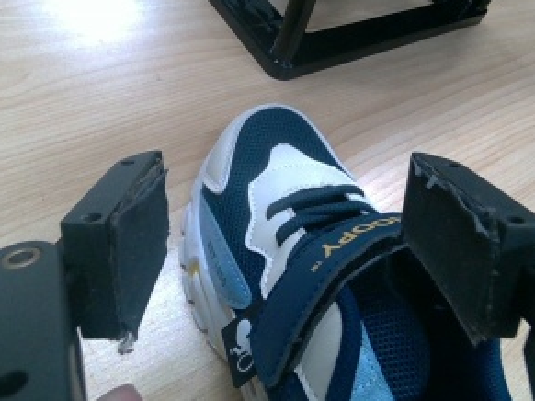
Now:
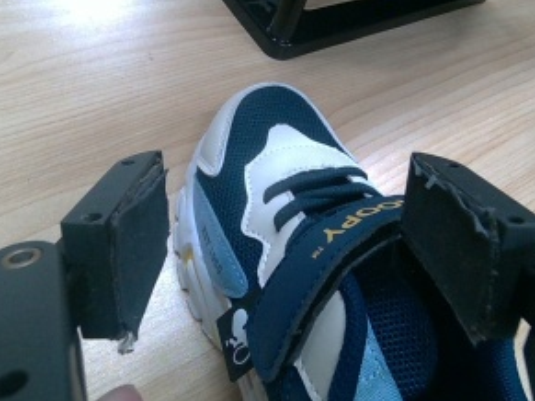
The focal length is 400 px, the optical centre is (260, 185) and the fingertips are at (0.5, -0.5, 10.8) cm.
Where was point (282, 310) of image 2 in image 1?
[283, 320]
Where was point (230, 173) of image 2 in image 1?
[235, 190]
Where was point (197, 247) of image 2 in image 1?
[203, 260]
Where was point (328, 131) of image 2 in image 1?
[327, 150]
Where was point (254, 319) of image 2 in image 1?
[257, 328]
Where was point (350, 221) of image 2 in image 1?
[346, 237]
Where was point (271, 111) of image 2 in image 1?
[273, 131]
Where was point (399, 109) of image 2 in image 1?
[397, 127]
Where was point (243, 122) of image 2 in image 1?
[247, 142]
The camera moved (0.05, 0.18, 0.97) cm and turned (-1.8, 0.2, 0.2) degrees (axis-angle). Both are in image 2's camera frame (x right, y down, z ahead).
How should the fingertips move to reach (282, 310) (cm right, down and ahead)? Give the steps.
Match in image 1: (283, 320)
Lens distortion: small
Corrected for the turn = (283, 320) rotated by (1.8, -0.2, -0.2) degrees = (282, 306)
Shift in y = 306 - 310 = -4 px, too small to triangulate
Depth ≈ 10.6 cm
Right of the camera = (x - centre x) * depth / focal length = (282 - 260) * 10.6 / 400 = 0.6 cm
Down from the camera = (y - centre y) * depth / focal length = (310 - 185) * 10.6 / 400 = 3.3 cm
From the fingertips = (right, down, depth) - fingertips = (0.6, 3.3, 10.6) - (0.5, -0.5, 10.8) = (0.1, 3.8, -0.2) cm
Between the fingers? no
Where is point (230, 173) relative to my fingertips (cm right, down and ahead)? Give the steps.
Match in image 1: (235, 190)
Lens distortion: small
Corrected for the turn = (235, 190) rotated by (1.8, -0.2, -0.2) degrees = (234, 178)
Shift in y = 178 - 173 = 5 px, too small to triangulate
Depth ≈ 16.5 cm
Right of the camera = (x - centre x) * depth / focal length = (230 - 260) * 16.5 / 400 = -1.2 cm
Down from the camera = (y - centre y) * depth / focal length = (173 - 185) * 16.5 / 400 = -0.5 cm
From the fingertips = (right, down, depth) - fingertips = (-1.2, -0.5, 16.5) - (0.5, -0.5, 10.8) = (-1.7, 0.0, 5.7) cm
Between the fingers? no
